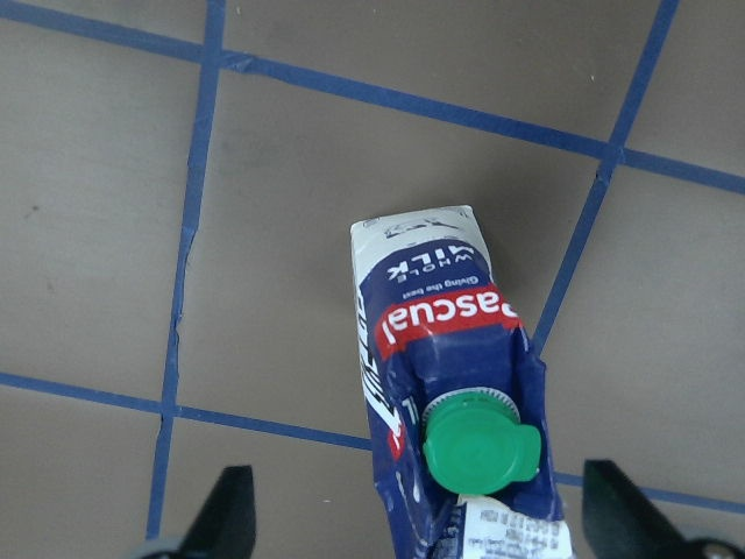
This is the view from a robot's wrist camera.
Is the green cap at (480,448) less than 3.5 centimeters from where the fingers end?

Yes.

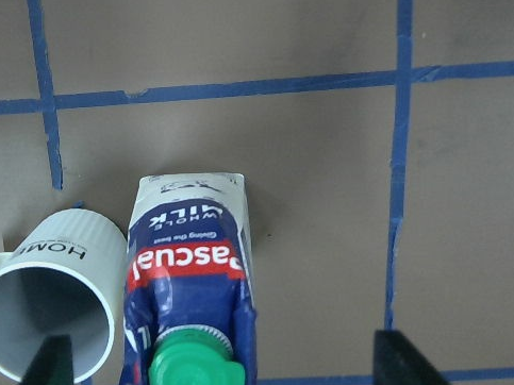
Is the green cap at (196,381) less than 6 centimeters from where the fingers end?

Yes.

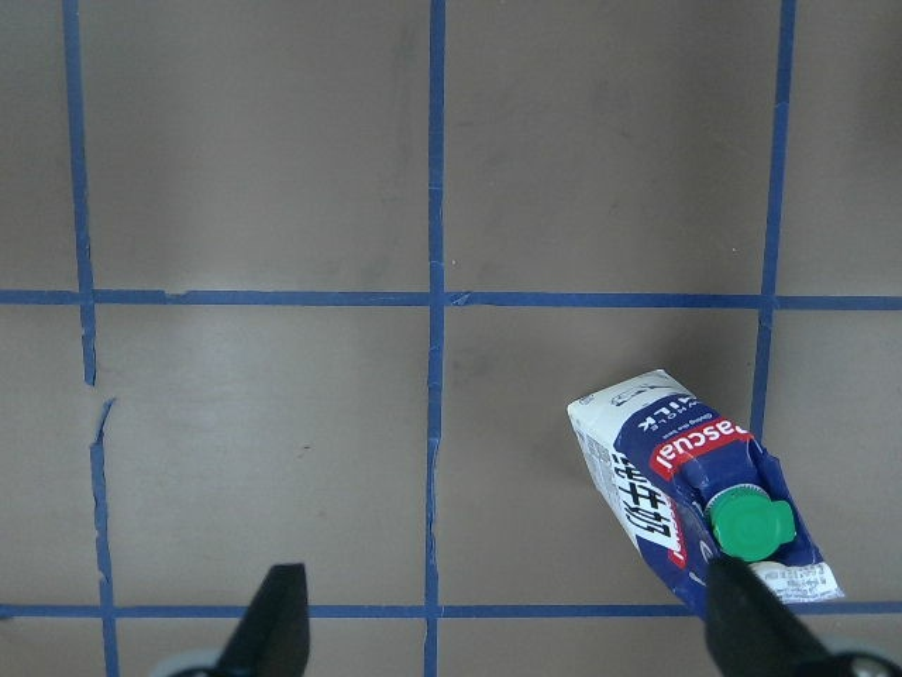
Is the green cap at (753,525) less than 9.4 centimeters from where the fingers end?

No.

